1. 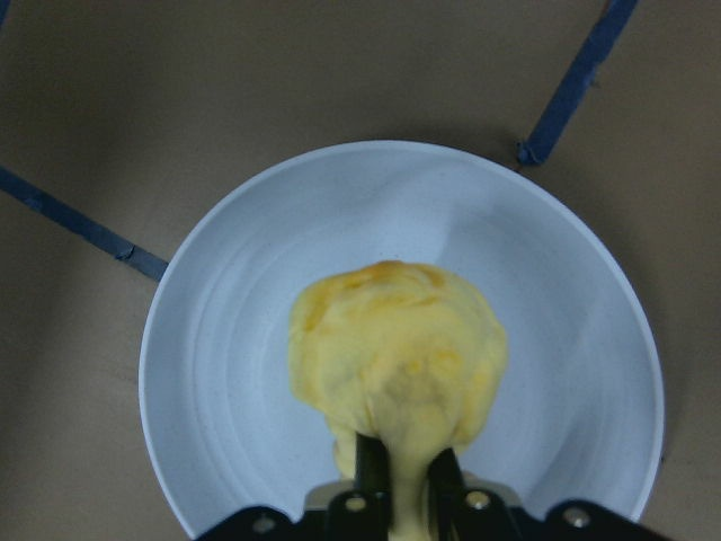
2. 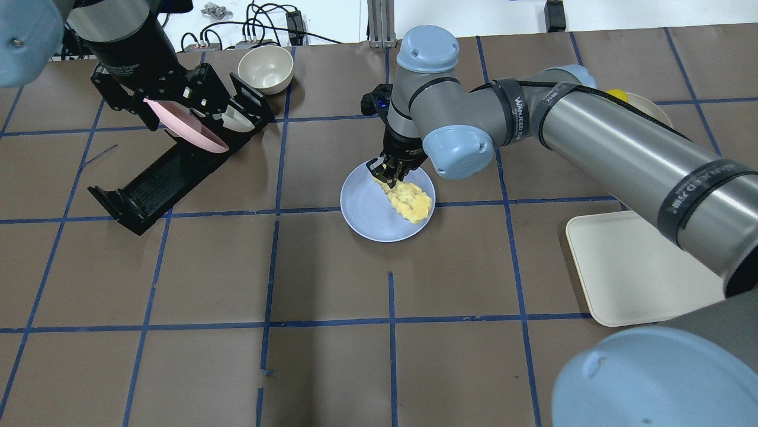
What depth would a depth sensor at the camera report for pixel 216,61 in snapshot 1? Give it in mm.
~223 mm.
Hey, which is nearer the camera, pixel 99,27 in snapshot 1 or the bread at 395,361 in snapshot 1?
The bread at 395,361 in snapshot 1.
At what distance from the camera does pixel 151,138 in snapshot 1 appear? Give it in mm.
~232 mm.
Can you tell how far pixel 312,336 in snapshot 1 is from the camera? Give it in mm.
~155 mm.
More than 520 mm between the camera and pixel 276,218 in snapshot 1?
No.
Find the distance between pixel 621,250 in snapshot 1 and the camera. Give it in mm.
~202 mm.
